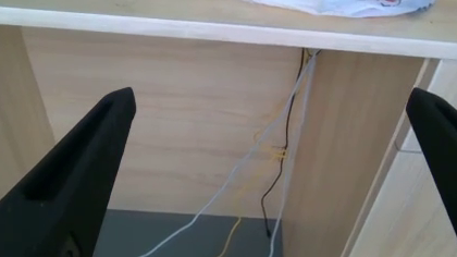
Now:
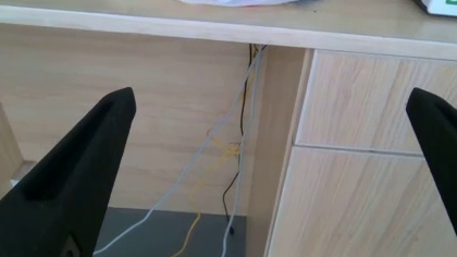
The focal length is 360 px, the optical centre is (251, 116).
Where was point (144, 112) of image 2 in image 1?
[186, 116]
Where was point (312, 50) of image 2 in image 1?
[435, 60]
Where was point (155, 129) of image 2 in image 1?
[198, 133]
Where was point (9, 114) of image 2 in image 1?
[52, 120]
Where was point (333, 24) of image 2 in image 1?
[456, 35]
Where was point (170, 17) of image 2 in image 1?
[306, 29]
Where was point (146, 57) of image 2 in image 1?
[197, 62]
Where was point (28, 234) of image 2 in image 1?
on the gripper
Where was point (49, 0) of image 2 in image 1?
[183, 12]
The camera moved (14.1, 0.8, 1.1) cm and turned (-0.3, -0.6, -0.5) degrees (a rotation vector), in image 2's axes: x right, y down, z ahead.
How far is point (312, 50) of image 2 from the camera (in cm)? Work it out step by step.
In image 1: (435, 60)
Lens distortion: small
Corrected for the turn = (435, 60) rotated by (0.3, 0.6, 0.5) degrees = (440, 59)
Parallax in x = 440 - 312 = 128 px
Pixels from centre = 440 - 251 = 189 px
Depth = (focal length · move right - pixels from centre · move ahead) / parallax = (360 · 14.1 - 189 · 1.1) / 128 = (5076 - 207.9) / 128 = 4868.1 / 128 = 38.0 cm
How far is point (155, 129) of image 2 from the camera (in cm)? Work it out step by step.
In image 1: (198, 133)
Lens distortion: small
Corrected for the turn = (198, 133) rotated by (0.3, 0.6, 0.5) degrees = (202, 131)
Parallax in x = 202 - 155 = 47 px
Pixels from centre = 202 - 251 = -49 px
Depth = (focal length · move right - pixels from centre · move ahead) / parallax = (360 · 14.1 - (-49) · 1.1) / 47 = (5076 - (-53.9)) / 47 = 5129.9 / 47 = 109.1 cm
